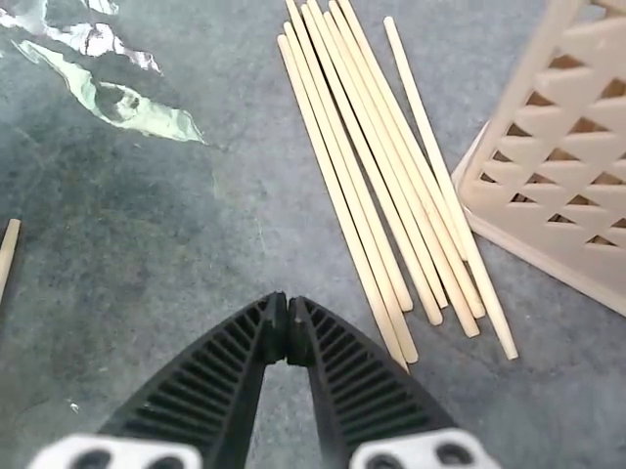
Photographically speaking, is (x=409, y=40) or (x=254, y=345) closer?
(x=254, y=345)

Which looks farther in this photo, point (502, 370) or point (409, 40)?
point (409, 40)

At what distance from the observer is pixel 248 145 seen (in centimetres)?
23.2

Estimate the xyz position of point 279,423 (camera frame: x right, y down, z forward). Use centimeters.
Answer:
(-1.7, 7.6, 17.9)

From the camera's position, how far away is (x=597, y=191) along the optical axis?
5.79 inches

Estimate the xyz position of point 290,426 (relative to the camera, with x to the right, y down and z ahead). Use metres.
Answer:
(-0.013, 0.077, 0.179)

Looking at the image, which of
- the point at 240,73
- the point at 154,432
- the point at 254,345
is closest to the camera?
the point at 154,432

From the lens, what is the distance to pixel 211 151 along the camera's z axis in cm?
23.0

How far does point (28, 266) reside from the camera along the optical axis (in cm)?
20.6

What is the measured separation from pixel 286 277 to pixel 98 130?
0.13 m

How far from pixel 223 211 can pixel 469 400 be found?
0.14m

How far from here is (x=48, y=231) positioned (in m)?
0.21

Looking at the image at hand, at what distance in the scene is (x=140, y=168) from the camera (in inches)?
8.93

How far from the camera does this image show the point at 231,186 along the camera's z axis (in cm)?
22.2

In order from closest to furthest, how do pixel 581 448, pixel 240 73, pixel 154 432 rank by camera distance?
pixel 154 432
pixel 581 448
pixel 240 73

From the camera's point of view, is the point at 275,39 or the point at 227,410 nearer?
the point at 227,410

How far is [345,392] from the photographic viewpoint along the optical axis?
3.58 inches

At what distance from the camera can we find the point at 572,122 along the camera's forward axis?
5.15 inches

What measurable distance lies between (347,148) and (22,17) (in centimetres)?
22.2

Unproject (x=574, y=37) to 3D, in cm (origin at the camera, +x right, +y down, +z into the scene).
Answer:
(6.4, -5.0, 11.1)

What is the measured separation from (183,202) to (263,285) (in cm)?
6.0

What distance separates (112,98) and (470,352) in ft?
0.74

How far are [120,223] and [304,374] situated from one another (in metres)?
0.12
